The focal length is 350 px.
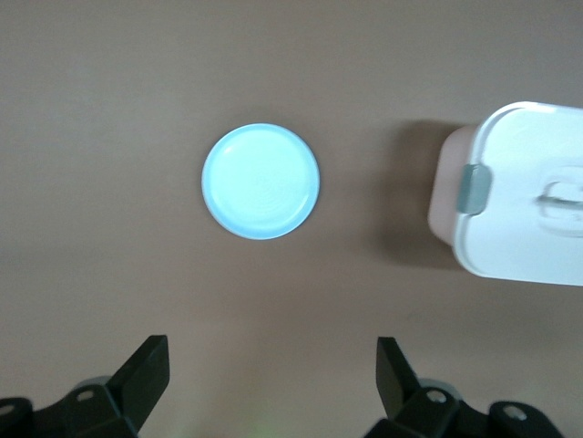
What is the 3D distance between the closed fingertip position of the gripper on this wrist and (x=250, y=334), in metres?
0.503

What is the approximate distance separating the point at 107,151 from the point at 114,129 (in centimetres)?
3.6

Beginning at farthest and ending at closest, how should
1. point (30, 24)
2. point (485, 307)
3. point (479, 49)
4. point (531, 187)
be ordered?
point (485, 307) > point (479, 49) > point (30, 24) > point (531, 187)

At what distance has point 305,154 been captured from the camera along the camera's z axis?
572 millimetres

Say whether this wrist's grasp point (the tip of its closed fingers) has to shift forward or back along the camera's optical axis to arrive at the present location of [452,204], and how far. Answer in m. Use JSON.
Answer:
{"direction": "forward", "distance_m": 0.355}

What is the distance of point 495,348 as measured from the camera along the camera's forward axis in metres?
0.698

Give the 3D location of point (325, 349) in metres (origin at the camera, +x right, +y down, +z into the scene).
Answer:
(0.059, 0.238, 0.663)

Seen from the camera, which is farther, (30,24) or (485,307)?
(485,307)

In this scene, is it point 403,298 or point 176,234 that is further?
point 403,298

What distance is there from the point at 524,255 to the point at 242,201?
1.397ft

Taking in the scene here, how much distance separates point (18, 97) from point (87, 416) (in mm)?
611

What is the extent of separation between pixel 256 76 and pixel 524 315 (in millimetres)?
670

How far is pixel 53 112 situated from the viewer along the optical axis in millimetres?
535

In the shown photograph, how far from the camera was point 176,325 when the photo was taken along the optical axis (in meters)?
0.625

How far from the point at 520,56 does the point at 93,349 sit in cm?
88.9

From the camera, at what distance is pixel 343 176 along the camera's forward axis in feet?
1.961

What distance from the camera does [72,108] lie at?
1.758ft

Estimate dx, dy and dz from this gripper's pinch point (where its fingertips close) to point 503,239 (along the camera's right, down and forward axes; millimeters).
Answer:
(297, -39, 317)

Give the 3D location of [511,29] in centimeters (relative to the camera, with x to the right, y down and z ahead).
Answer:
(35.5, -31.6, 57.3)

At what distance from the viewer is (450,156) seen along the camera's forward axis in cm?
55.3

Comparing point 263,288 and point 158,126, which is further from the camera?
point 263,288

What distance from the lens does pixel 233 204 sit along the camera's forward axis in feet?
1.917

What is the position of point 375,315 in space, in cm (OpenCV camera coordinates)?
(15.2, 17.2, 65.8)

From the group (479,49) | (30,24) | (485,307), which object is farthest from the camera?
(485,307)

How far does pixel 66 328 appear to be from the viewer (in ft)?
1.992

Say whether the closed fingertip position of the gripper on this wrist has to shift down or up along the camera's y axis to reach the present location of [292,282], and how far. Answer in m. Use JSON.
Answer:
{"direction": "down", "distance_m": 0.043}

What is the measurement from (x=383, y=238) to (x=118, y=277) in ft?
1.520
